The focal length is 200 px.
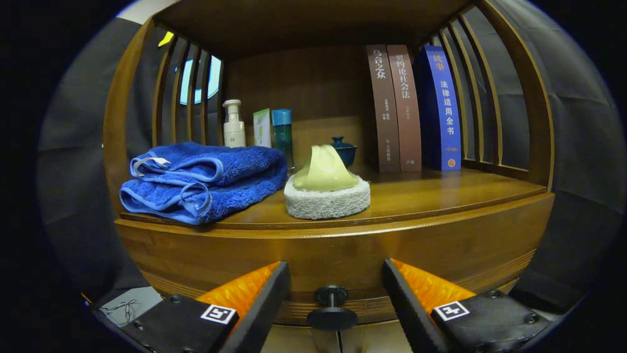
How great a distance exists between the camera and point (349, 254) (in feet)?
0.43

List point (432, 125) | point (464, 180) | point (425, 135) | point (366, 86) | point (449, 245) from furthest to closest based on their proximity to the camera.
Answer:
point (366, 86), point (425, 135), point (432, 125), point (464, 180), point (449, 245)

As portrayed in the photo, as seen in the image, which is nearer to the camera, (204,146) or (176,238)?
(176,238)

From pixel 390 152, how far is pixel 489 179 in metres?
0.16

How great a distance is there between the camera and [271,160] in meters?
0.25

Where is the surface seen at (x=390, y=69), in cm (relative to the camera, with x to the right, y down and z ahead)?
(12.4, -21.0, 28.2)

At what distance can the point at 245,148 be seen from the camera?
263mm

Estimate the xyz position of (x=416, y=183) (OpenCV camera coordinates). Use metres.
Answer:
(0.125, 0.010, 0.225)

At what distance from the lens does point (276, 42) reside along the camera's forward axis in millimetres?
388

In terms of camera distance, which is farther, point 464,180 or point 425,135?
point 425,135

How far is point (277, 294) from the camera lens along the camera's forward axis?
0.344ft

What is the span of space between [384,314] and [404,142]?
280 millimetres

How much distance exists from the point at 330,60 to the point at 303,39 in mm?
95

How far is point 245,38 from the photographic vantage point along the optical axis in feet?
1.13

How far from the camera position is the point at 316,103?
456mm

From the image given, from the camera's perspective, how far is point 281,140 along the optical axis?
36.8 centimetres

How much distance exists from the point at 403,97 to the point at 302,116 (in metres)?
0.25

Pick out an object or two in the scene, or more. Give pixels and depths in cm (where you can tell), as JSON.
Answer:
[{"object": "folded blue towel", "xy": [202, 180]}, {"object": "yellow-green handle", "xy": [325, 170], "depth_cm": 15.5}, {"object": "teal-capped bottle", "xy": [281, 133], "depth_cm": 36.6}, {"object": "countertop", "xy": [437, 196], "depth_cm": 16.6}, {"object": "dark blue lidded cup", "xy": [343, 150], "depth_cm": 35.1}, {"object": "pump bottle", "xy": [234, 125], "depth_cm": 37.1}]
